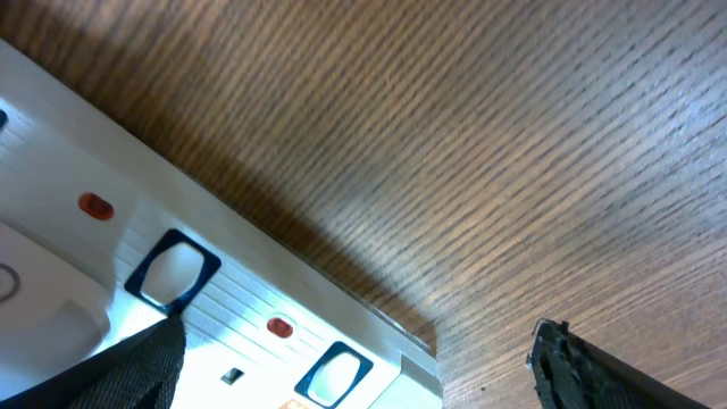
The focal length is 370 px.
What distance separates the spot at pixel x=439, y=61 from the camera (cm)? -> 8.7 centimeters
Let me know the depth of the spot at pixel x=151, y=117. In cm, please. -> 9.6 centimeters
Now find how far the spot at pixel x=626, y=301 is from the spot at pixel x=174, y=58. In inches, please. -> 6.0 inches
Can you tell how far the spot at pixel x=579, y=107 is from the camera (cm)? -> 9.0 centimeters
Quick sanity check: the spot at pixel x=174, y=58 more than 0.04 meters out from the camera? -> yes
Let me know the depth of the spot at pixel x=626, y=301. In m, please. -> 0.119 meters
